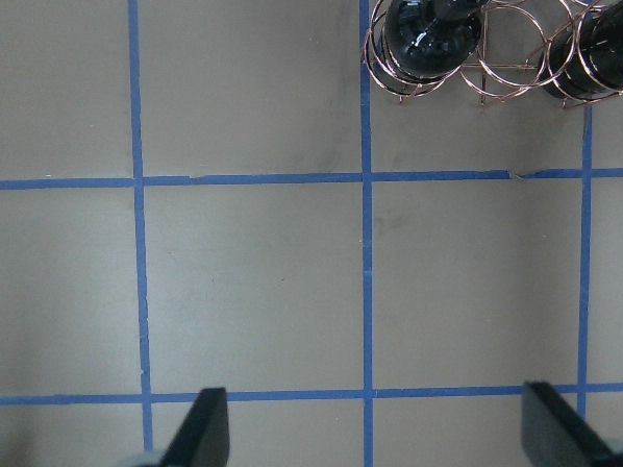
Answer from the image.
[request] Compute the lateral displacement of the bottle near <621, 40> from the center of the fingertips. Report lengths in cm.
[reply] Right 20.2 centimetres
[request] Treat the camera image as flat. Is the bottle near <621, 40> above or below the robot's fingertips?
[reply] Above
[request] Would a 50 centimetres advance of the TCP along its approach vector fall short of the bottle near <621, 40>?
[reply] Nope
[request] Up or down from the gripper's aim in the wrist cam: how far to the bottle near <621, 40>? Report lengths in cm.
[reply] Up 17.2 centimetres
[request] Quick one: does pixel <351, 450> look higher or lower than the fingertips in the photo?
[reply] Lower
